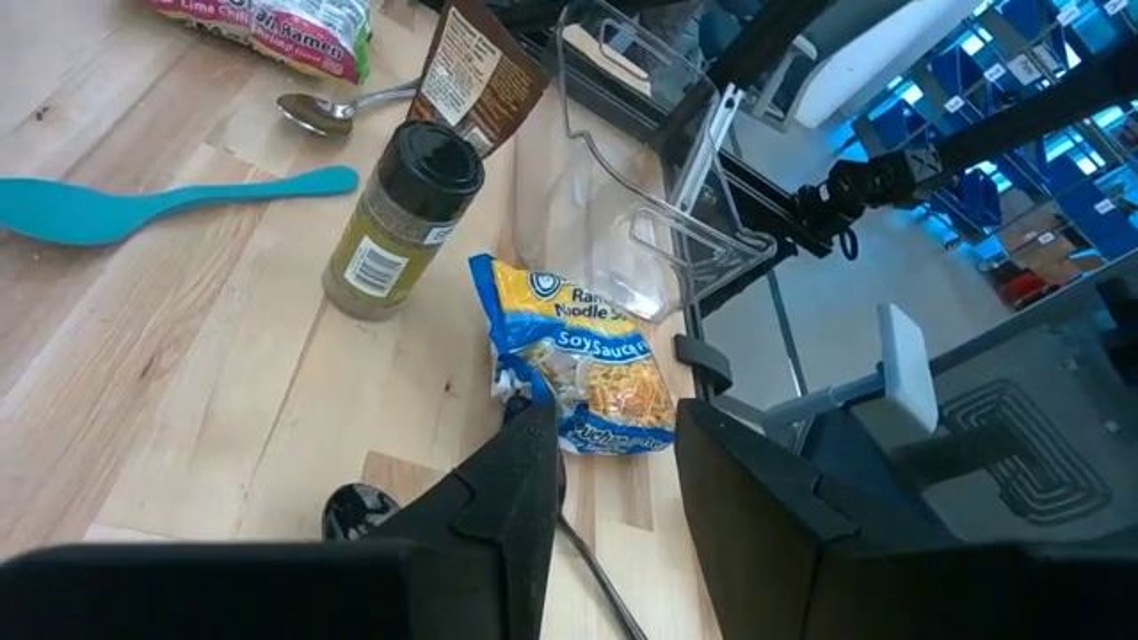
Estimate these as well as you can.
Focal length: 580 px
The overall length of the snack bag near (571, 347) works out to 17 cm.
In this photo, of the teal spoon and the packet near (484, 80), the one closer to the camera is the teal spoon.
The snack bag near (571, 347) has a depth from the camera of 33 cm.
